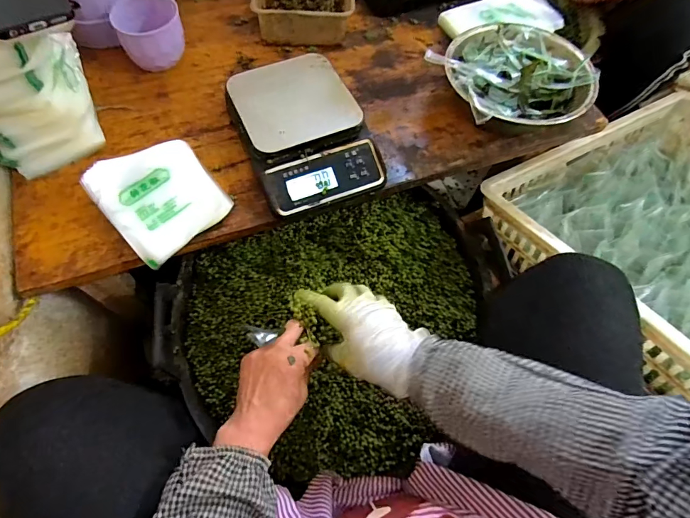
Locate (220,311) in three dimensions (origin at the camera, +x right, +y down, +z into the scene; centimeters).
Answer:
(-17.6, 7.3, 55.6)

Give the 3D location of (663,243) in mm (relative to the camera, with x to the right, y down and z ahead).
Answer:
(428, -21, 599)

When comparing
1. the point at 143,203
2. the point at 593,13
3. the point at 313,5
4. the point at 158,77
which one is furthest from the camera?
the point at 593,13

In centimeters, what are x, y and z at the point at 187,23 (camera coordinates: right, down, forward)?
(-25.8, -38.1, 64.2)

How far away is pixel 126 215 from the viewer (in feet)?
1.476

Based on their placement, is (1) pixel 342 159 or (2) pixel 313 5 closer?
(1) pixel 342 159

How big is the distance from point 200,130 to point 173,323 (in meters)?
0.269

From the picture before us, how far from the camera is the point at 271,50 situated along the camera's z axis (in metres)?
0.629

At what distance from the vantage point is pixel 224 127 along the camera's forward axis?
0.563m

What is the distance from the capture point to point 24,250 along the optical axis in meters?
0.448

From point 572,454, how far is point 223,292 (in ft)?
1.442

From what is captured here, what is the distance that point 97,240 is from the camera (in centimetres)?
46.3

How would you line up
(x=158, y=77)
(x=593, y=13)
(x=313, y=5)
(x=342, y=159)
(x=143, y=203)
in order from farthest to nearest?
1. (x=593, y=13)
2. (x=313, y=5)
3. (x=158, y=77)
4. (x=342, y=159)
5. (x=143, y=203)

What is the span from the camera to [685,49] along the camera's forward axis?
0.743m

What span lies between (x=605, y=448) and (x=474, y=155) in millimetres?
366

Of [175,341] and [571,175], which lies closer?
[175,341]

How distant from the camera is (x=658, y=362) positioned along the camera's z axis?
516mm

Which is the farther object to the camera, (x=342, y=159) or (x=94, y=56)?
(x=94, y=56)

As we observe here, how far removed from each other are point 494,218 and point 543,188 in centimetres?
13.1

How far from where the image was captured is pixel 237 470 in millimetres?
333

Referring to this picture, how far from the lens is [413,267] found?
0.623 m

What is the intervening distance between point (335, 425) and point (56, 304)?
1.354ft

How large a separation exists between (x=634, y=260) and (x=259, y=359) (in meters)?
0.524
